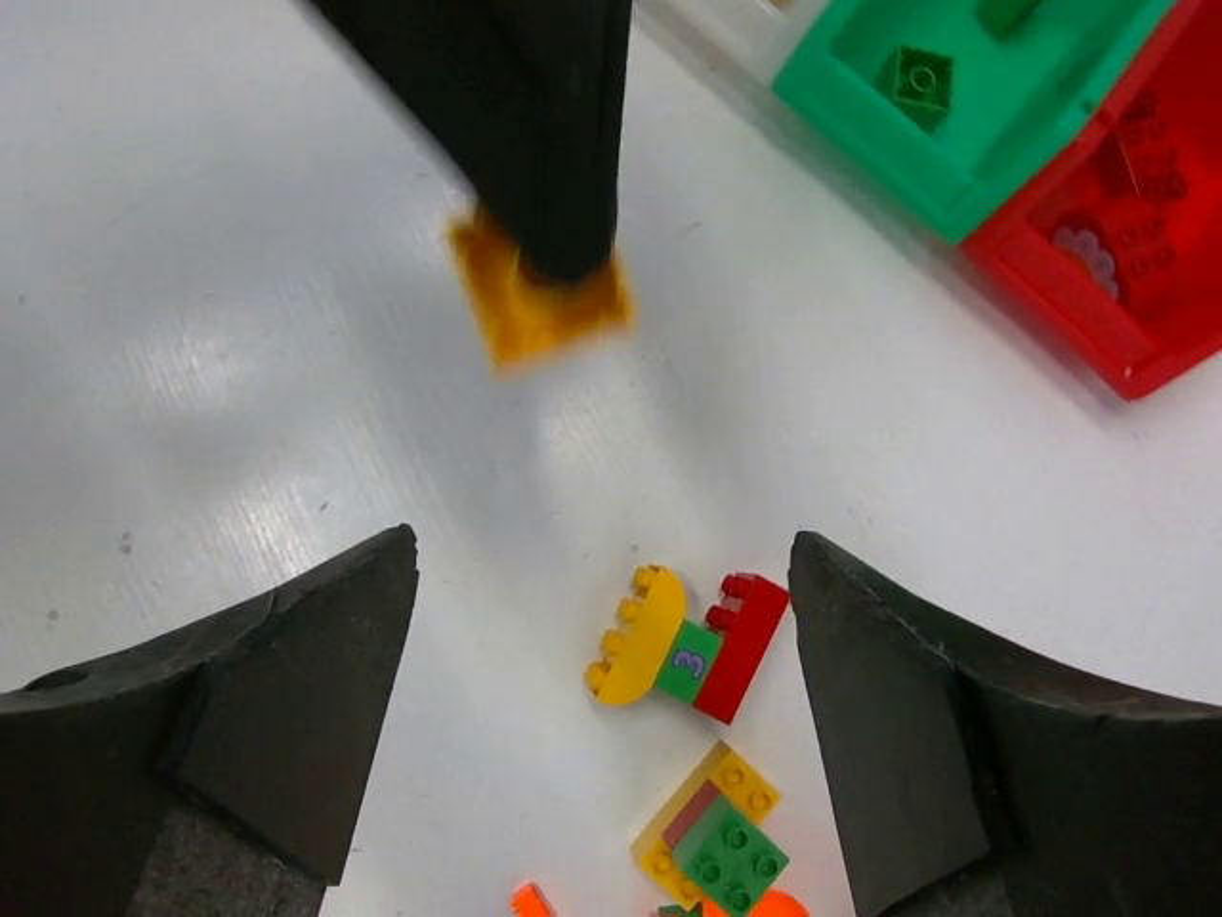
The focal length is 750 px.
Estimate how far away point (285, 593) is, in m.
0.108
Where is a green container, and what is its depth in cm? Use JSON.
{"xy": [1033, 67], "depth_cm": 41.3}
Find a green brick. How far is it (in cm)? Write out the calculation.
Pixel: (694, 650)
Endpoints: (672, 694), (705, 629)
Size in the image = √((705 - 672)² + (694 - 629)²) = 73 px
Real size ≈ 3.1 cm
Distance = focal length · real size / size in the image = 750 · 3.1 / 73 = 31.8 cm
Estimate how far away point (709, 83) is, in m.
0.389
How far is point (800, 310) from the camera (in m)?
0.381
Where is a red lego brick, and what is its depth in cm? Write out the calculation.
Pixel: (753, 602)
Endpoints: (699, 708), (763, 578)
Size in the image = √((763 - 699)² + (708 - 578)²) = 145 px
Real size ≈ 6.2 cm
Distance = focal length · real size / size in the image = 750 · 6.2 / 145 = 32.1 cm
